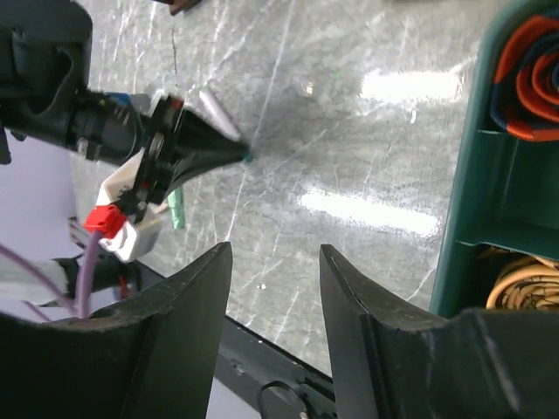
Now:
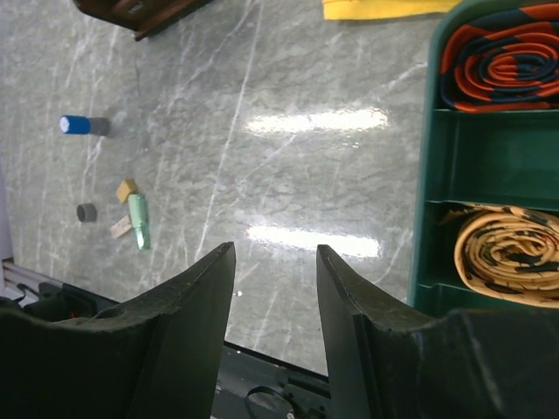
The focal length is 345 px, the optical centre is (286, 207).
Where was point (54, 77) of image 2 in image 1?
[104, 49]
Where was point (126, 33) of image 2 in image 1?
[164, 6]
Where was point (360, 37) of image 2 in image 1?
[407, 17]
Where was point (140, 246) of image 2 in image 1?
[175, 225]
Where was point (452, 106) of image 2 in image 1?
[503, 128]
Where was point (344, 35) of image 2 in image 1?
[388, 14]
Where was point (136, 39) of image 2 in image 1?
[172, 13]
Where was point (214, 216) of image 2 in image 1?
[242, 205]
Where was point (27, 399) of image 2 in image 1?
on the gripper
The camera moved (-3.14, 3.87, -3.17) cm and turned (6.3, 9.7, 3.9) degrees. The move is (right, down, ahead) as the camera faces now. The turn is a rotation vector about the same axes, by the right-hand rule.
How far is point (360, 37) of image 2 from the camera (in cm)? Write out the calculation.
Match in image 1: (407, 17)
Lens distortion: small
With the camera's turn undone = (407, 17) rotated by (-6.3, -9.7, -3.9) degrees = (330, 65)
Shift in x = 330 - 360 = -30 px
Pixels from centre = 330 - 286 = 44 px
Depth = (focal length × move right - pixels from centre × move ahead) / shift = (345 × (-3.14) - 44 × (-3.17)) / (-30) = (-1083.3 - (-139.48)) / (-30) = -943.82 / (-30) = 31.5 cm
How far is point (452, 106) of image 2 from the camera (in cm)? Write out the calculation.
Match in image 1: (503, 128)
Lens distortion: small
With the camera's turn undone = (503, 128) rotated by (-6.3, -9.7, -3.9) degrees = (422, 161)
Shift in y = 161 - 106 = 55 px
Pixels from centre = 161 - 207 = -46 px
Depth = (focal length × move down - pixels from centre × move ahead) / shift = (345 × 3.87 - (-46) × (-3.17)) / 55 = (1335.15 - 145.82) / 55 = 1189.33 / 55 = 21.6 cm
